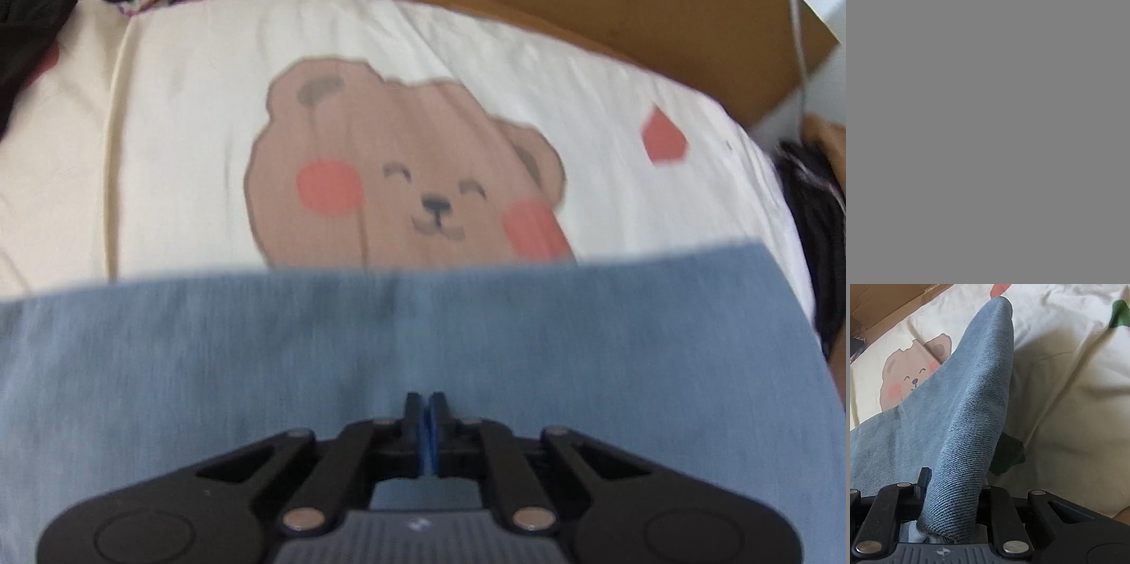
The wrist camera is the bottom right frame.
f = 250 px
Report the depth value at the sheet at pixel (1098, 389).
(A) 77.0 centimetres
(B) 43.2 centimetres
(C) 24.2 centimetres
C

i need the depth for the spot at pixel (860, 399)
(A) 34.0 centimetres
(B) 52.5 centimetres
B

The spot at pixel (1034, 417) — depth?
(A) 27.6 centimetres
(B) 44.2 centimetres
A

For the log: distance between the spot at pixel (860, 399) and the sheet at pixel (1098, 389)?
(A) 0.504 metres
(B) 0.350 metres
A

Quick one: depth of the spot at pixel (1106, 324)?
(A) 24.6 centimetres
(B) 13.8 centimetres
A

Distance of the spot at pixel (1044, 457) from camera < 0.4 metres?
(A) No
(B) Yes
B

